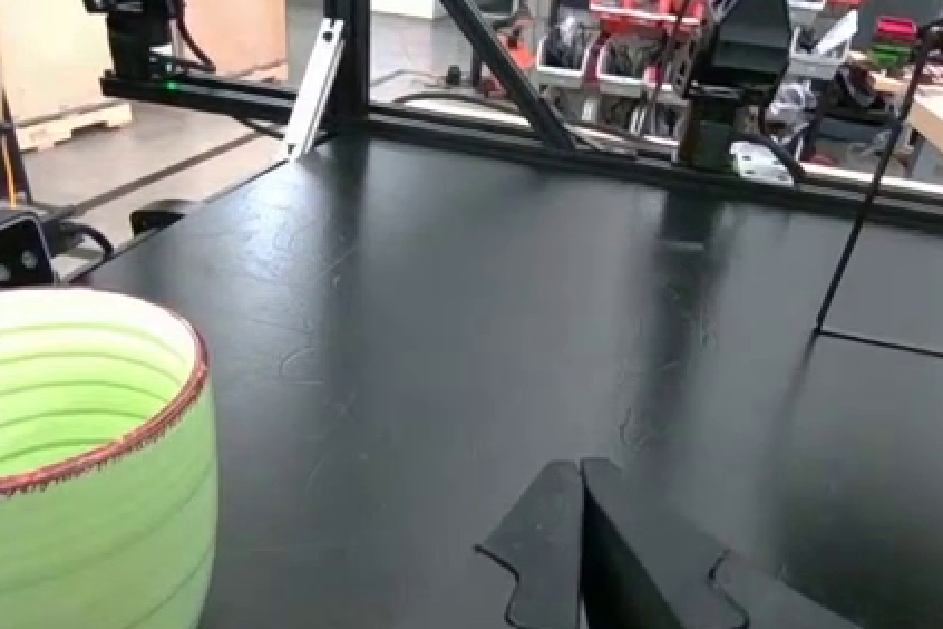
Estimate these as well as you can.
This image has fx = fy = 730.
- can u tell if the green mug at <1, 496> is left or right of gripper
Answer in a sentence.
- Aligning the TCP with the green mug at <1, 496> requires a shift to the left.
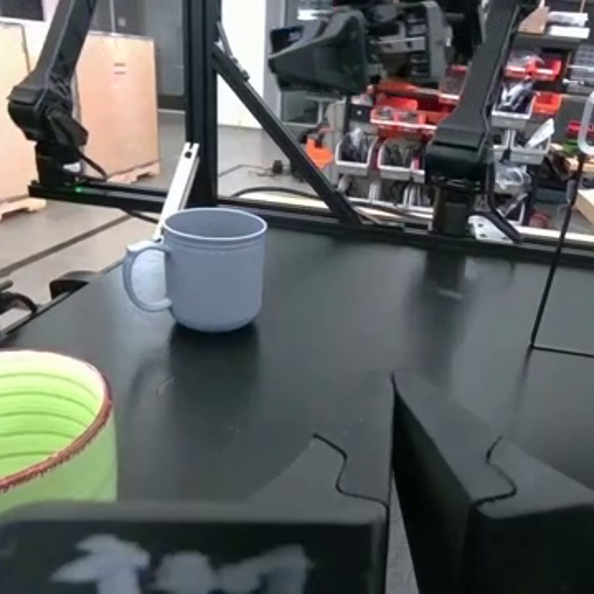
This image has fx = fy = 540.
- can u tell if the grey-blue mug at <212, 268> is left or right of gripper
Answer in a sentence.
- Aligning the TCP with the grey-blue mug at <212, 268> requires a shift to the left.
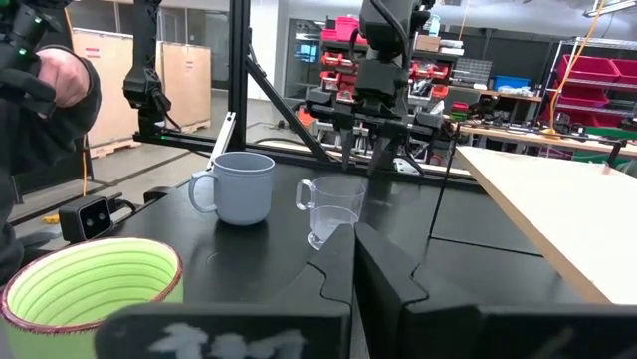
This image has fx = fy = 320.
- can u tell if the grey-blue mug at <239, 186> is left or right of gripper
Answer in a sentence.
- Aligning the TCP with the grey-blue mug at <239, 186> requires a shift to the left.
